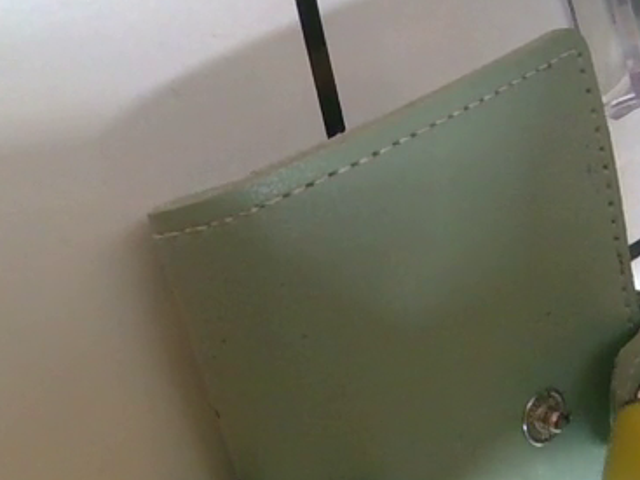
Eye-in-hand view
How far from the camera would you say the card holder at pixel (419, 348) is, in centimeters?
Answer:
Looks like 8.9 cm.
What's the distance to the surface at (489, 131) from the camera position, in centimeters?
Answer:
9.1 cm, roughly.
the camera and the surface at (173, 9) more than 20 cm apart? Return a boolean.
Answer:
false
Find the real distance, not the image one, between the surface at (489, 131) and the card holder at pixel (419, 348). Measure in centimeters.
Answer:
~2.9 cm
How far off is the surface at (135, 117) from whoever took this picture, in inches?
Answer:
I'd say 3.4 in.
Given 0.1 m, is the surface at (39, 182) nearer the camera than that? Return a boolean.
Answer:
true
